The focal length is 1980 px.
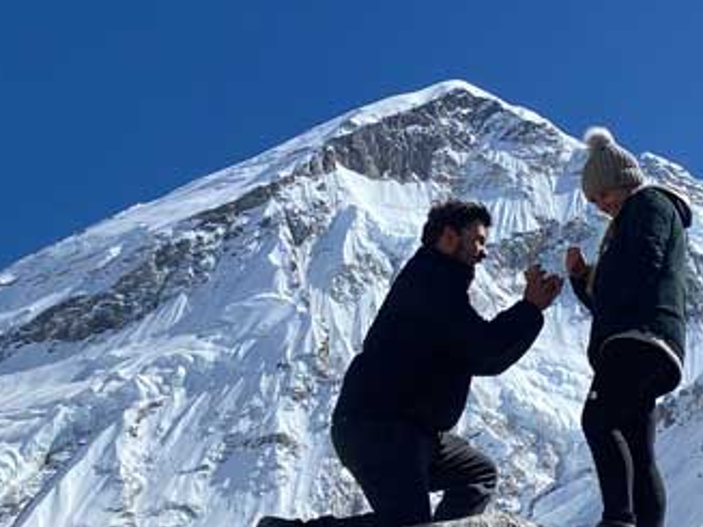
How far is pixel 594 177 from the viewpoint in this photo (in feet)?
27.0

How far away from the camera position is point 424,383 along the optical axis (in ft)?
24.7

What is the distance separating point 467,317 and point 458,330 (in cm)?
7

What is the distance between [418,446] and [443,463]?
0.46m

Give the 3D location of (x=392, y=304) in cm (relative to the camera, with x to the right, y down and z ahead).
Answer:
(16, 16, 752)

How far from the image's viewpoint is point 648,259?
7576 millimetres

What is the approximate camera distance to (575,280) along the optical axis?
8194 millimetres

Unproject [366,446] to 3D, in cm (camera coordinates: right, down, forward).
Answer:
(6, 70, 757)

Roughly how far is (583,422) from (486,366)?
2.88 feet

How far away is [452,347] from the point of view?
24.6 ft

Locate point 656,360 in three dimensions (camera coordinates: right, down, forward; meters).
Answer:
(1.14, 0.36, 7.43)

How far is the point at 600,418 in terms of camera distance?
24.9 feet

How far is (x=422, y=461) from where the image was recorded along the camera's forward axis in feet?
25.0

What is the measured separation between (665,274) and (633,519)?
0.95 m

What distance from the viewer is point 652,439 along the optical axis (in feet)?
25.7

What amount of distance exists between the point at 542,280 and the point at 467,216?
40cm

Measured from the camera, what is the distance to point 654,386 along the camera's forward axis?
755cm

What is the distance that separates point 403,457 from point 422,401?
226mm
